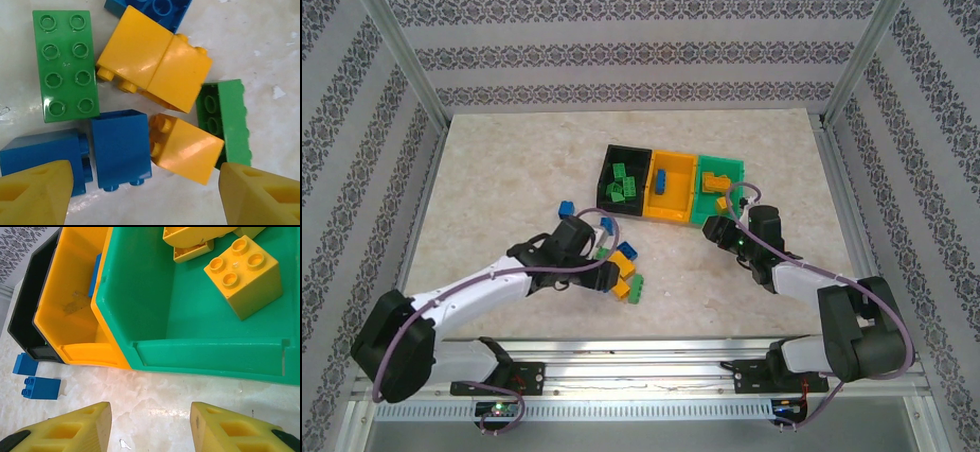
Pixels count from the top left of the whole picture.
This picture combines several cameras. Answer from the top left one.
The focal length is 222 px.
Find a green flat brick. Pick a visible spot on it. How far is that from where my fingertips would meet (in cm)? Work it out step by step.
Where the fingertips would meet: pixel (146, 172), depth ~ 9.4 cm
Green flat brick: pixel (65, 65), depth ~ 12.5 cm
Ahead = object depth - fingertip depth = 12.5 - 9.4 = 3.1 cm
Right of the fingertips ~ -4.6 cm
Down from the fingertips ~ -4.9 cm
Distance = sqrt(ahead**2 + right**2 + down**2) = sqrt(3.1**2 + (-4.6)**2 + (-4.9)**2) = 7.4 cm
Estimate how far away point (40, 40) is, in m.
0.120
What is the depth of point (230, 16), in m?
0.182
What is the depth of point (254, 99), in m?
0.191
